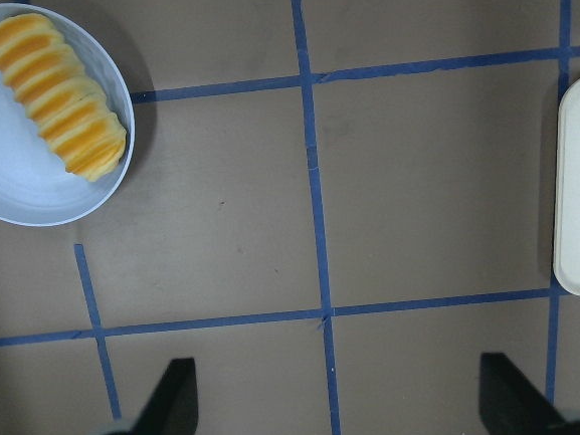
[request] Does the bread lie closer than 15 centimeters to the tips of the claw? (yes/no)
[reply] No.
